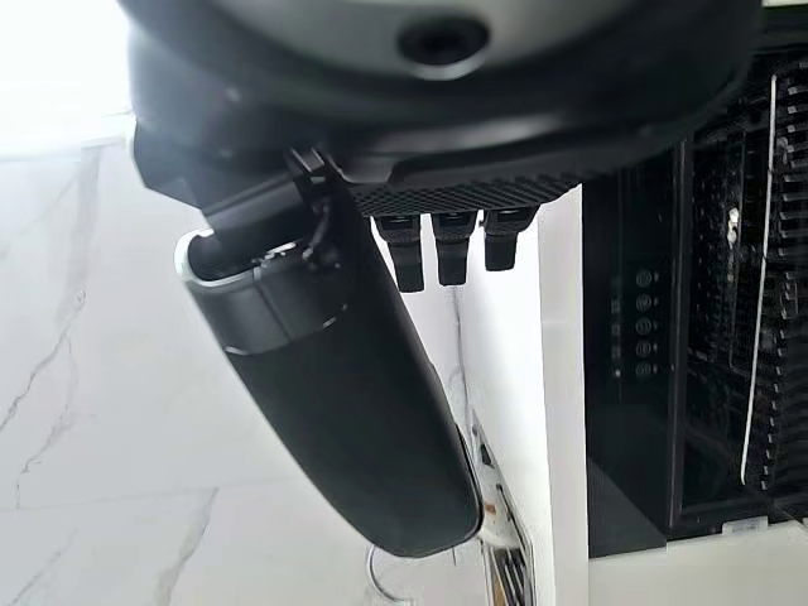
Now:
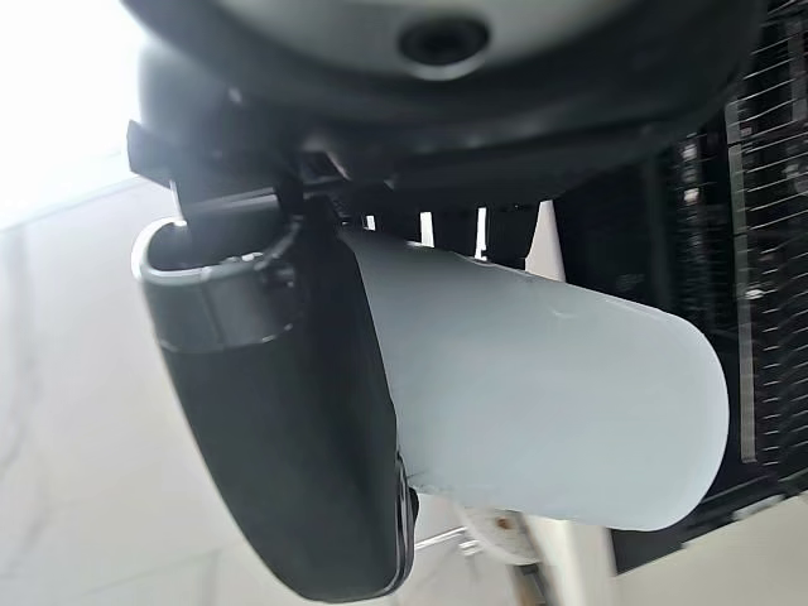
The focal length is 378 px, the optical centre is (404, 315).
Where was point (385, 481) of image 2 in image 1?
on the gripper
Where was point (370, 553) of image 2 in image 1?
on the gripper
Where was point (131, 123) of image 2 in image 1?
on the gripper
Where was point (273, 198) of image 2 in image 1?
moved
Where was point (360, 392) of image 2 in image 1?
on the gripper
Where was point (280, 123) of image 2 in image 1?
on the gripper
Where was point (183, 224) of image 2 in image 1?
on the gripper
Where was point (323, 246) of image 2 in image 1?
on the gripper
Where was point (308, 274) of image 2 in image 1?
on the gripper
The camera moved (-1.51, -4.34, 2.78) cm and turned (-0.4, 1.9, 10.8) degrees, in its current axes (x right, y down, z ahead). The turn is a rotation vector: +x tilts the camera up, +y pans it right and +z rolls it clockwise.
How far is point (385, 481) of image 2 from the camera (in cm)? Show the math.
Same point in image 1: it moves with the camera, so can't triangulate
Estimated depth ≈ 8.1 cm
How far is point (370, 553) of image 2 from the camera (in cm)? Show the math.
Same point in image 1: it moves with the camera, so can't triangulate
Estimated depth ≈ 8.3 cm
